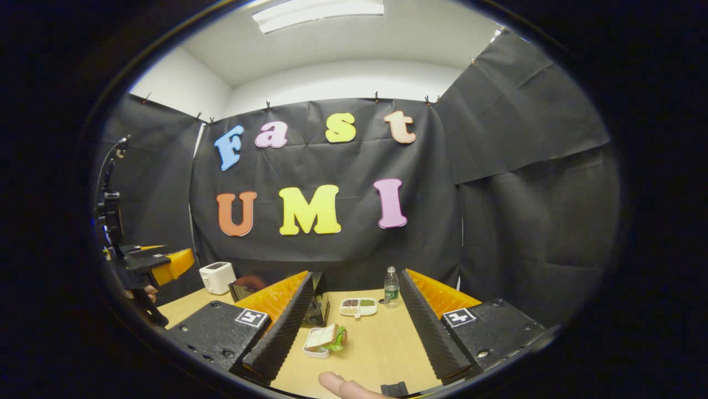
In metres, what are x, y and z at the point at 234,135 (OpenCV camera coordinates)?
(-0.897, -0.572, 1.004)

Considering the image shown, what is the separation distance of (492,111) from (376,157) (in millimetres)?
744

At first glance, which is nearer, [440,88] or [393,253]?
[393,253]

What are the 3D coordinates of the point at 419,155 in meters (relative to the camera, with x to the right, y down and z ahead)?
(0.393, -0.336, 1.009)

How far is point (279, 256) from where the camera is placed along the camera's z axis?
943 mm

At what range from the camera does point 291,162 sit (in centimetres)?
101.6

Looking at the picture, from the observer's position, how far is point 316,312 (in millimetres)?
504

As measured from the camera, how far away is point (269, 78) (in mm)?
1229

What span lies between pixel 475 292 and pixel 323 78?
6.950ft

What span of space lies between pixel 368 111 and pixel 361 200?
0.698 metres

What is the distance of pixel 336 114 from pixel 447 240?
46.10 inches

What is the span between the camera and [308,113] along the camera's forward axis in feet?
3.423

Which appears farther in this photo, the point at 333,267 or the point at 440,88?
the point at 440,88

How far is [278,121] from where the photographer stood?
3.373 feet

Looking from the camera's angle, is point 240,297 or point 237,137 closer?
point 240,297

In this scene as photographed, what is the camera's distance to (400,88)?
112.6 cm

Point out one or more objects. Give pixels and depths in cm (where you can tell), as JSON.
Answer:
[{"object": "sandwich", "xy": [328, 336], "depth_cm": 37.2}, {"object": "water bottle", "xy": [391, 286]}, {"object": "small white tray", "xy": [310, 350]}, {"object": "divided snack dish", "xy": [358, 306], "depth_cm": 66.9}, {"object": "white toaster", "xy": [216, 277], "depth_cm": 68.0}]

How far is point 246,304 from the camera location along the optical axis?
0.079 metres
